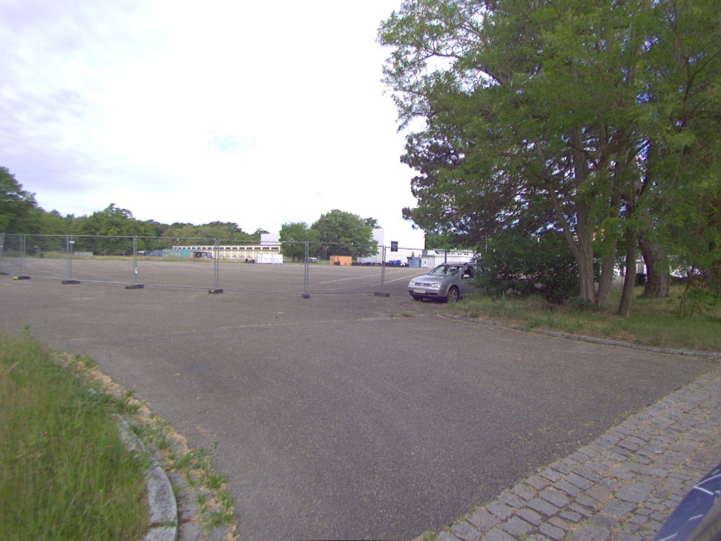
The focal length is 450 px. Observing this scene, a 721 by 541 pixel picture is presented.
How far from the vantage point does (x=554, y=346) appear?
847 centimetres

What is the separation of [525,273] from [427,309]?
11.9ft

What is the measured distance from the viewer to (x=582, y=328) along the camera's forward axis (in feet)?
32.5

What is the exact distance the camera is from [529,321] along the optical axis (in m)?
10.7

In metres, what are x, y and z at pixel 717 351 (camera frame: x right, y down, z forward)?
(6.65, 1.46, 8.54)

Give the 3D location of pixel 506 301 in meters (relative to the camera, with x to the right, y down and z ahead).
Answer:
(3.82, 0.79, 11.80)

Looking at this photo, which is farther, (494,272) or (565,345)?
(494,272)

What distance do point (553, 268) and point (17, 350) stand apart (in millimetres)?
13738

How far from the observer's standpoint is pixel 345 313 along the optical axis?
12216 millimetres

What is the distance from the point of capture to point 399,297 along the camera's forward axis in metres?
17.5

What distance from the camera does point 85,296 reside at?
13.7 metres

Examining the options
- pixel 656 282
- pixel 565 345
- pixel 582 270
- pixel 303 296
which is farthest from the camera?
pixel 656 282

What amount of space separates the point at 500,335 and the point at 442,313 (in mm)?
3741

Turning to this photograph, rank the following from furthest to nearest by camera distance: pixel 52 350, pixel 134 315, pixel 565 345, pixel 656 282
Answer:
pixel 656 282 > pixel 134 315 > pixel 565 345 > pixel 52 350

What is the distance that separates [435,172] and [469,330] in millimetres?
4434

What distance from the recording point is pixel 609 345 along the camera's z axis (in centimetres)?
884

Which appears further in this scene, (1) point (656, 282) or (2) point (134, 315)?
(1) point (656, 282)

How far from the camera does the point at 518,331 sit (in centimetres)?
1020

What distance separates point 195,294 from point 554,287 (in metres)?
12.0

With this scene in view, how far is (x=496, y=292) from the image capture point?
1422cm

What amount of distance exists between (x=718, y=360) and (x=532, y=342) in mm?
3055

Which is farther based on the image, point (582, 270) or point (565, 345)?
point (582, 270)

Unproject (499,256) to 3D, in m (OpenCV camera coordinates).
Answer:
(4.46, -0.42, 14.45)
